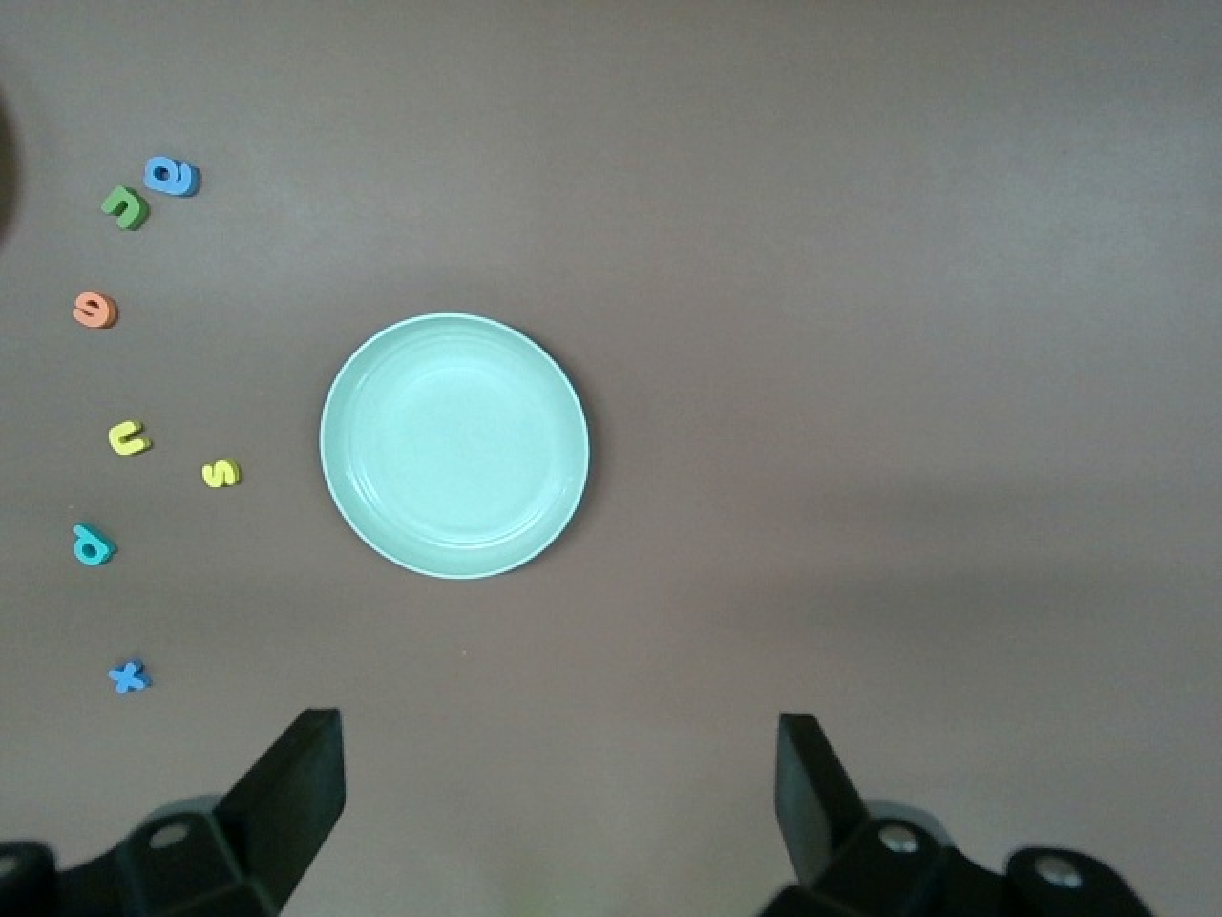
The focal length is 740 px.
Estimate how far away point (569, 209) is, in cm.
53.5
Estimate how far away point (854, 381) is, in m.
0.55
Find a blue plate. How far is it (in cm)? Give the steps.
Location: (455, 438)
Opposite edges: (321, 446), (589, 446)
Apparent span = 589 - 321 = 268 px
Actual span ≈ 19.9 cm
Depth = focal length * actual span / apparent span = 740 * 19.9 / 268 = 54.9 cm
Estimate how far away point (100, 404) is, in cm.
56.9
